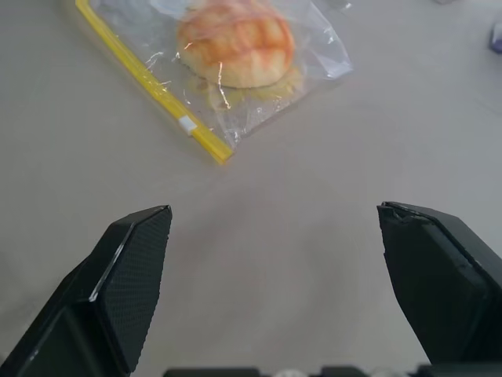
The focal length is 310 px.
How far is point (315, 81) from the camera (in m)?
0.252
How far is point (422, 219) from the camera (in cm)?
7.5
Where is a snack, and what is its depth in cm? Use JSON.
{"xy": [236, 42], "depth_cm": 22.1}
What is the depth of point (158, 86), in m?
0.213
